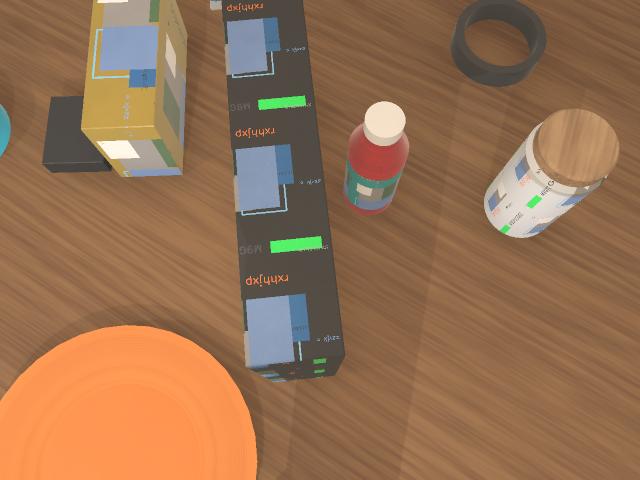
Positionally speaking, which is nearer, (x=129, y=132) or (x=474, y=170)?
(x=129, y=132)

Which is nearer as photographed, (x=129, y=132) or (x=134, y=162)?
(x=129, y=132)

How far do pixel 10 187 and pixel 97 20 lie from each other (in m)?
0.19

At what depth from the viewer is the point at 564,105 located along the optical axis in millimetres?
561

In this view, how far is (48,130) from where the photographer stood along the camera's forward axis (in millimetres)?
526

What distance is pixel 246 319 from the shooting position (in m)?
0.30

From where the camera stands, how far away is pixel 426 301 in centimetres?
50.0

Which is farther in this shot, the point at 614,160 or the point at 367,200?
the point at 367,200

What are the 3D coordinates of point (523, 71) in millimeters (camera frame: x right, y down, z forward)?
(206, -170, 548)

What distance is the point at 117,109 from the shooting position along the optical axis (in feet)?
1.47

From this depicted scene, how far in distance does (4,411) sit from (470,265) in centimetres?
42.8

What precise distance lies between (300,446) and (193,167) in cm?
28.2

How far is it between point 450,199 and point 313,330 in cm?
28.2

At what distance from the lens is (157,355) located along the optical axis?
1.551 ft

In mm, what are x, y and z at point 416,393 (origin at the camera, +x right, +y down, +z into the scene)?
(85, 135, 476)

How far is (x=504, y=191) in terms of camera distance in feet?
1.53

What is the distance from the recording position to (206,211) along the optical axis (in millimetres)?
525
